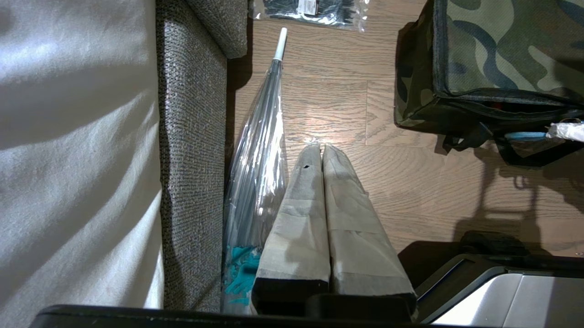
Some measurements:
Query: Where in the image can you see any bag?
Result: <502, 46>
